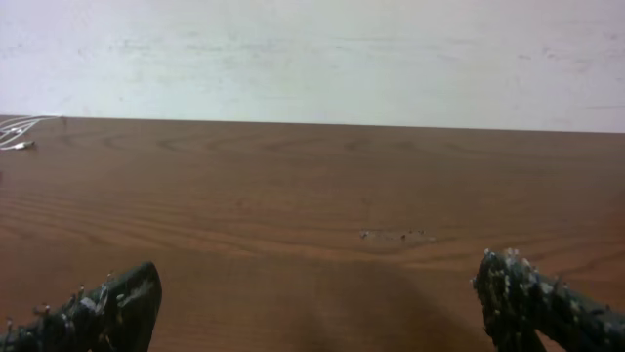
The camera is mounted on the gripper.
pixel 519,188 distance from viewpoint: 17 in.
pixel 242,93 distance from viewpoint: 24 in.
pixel 213,103 distance from viewpoint: 24 in.
pixel 62,96 distance from viewpoint: 26 in.
pixel 466,289 distance from viewpoint: 11 in.
